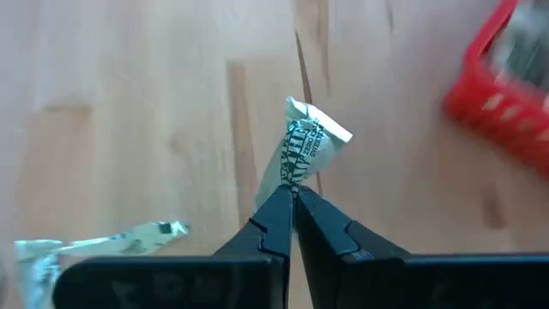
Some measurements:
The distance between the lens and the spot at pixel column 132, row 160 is 163 mm.
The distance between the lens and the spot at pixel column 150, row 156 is 162 mm.
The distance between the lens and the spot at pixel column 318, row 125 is 108 mm.
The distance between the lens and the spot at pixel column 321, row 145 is 106 mm.
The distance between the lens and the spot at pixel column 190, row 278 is 34 mm.
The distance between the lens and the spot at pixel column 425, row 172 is 143 mm.
